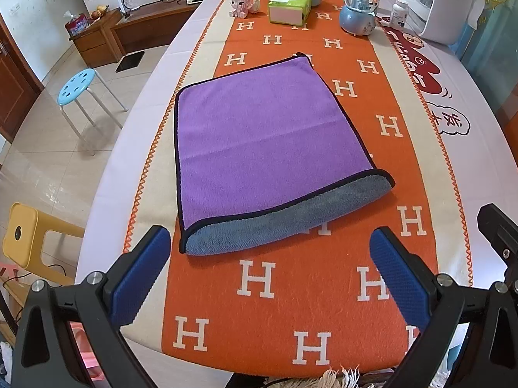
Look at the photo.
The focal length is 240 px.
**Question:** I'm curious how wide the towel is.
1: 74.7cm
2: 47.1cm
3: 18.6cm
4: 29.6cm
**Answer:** 4

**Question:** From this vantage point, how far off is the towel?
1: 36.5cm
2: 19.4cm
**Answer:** 1

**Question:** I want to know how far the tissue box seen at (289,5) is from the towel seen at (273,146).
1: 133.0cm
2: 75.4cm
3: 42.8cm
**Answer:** 3

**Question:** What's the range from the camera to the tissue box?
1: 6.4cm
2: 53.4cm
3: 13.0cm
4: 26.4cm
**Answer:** 2

